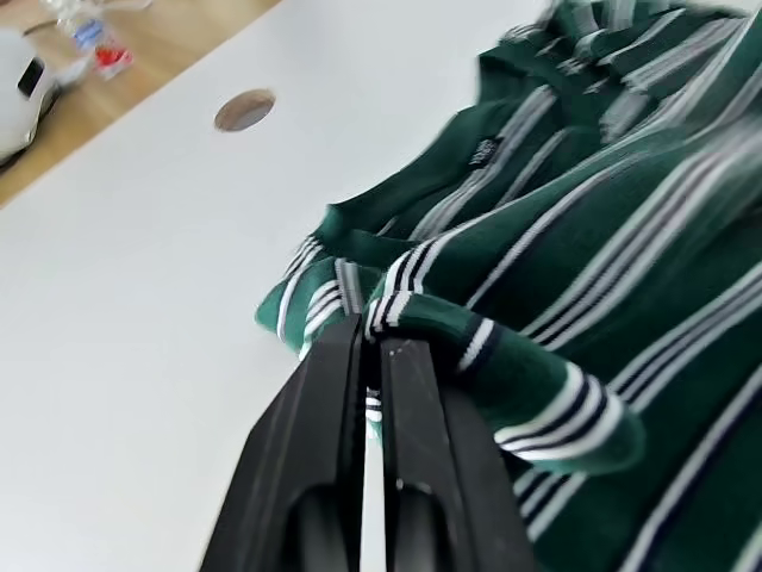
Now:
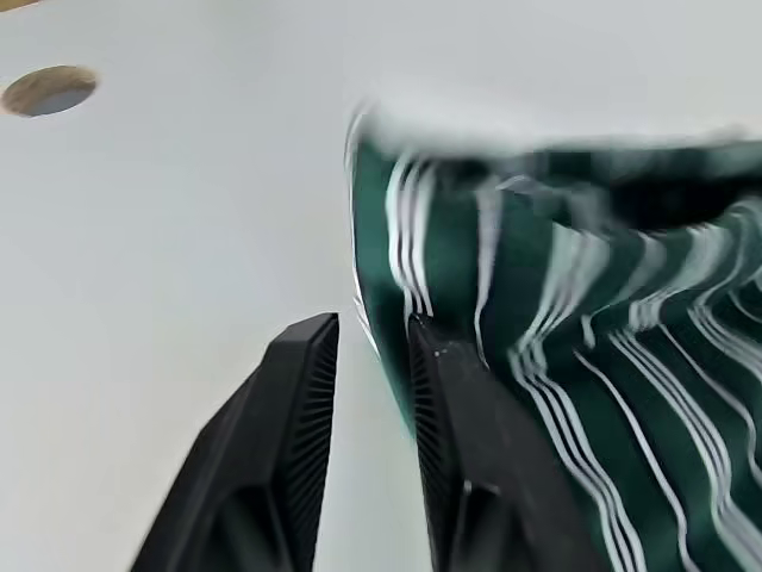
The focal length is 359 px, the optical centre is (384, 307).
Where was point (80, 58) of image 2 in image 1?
[259, 84]
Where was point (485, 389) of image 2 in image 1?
on the gripper
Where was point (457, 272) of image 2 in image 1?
moved
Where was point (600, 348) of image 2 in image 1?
moved
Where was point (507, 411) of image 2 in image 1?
on the gripper
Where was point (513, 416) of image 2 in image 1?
on the gripper
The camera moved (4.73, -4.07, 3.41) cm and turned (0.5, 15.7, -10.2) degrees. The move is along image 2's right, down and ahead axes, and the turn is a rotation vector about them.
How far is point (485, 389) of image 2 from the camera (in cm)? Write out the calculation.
In image 1: it moves with the camera, so can't triangulate
Estimated depth ~ 6.4 cm
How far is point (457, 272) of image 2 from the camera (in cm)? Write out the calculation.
In image 1: it moved, so can't triangulate
Estimated depth ~ 9.0 cm
